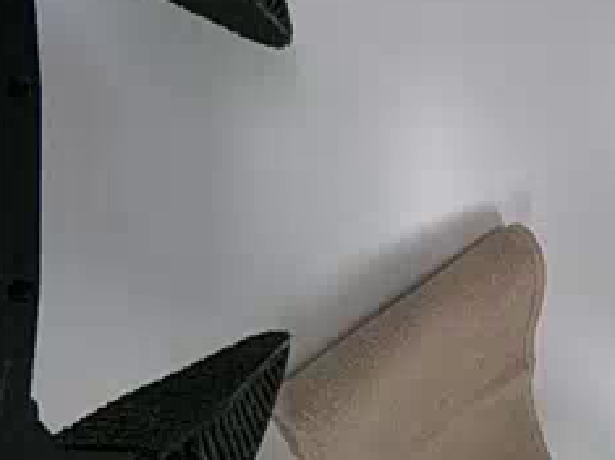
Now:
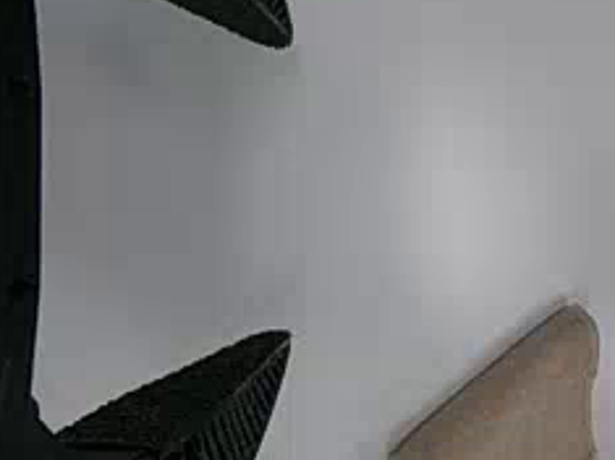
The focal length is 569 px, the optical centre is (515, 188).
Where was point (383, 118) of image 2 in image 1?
[307, 125]
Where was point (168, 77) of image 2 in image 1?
[57, 82]
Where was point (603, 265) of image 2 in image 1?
[556, 272]
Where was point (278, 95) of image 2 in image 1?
[187, 101]
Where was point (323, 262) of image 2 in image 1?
[245, 274]
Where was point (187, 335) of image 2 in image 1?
[91, 353]
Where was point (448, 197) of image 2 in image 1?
[384, 205]
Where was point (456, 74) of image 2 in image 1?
[387, 80]
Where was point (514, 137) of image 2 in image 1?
[454, 143]
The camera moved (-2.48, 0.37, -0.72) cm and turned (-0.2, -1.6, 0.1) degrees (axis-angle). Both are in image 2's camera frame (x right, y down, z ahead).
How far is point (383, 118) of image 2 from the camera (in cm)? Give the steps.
In image 1: (307, 125)
Lens distortion: small
Without the rotation = (307, 125) rotated by (0.2, 1.6, -0.1) degrees = (325, 124)
Shift in x = 325 - 383 = -58 px
Pixels from centre = 325 - 515 = -190 px
Depth = (focal length * move right - pixels from centre * move ahead) / shift = (569 * (-2.48) - (-190) * (-0.72)) / (-58) = (-1411.12 - 136.8) / (-58) = -1547.92 / (-58) = 26.7 cm
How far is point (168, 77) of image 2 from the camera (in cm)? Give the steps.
In image 1: (57, 82)
Lens distortion: too large to triangulate
Estimated depth ≈ 19.6 cm
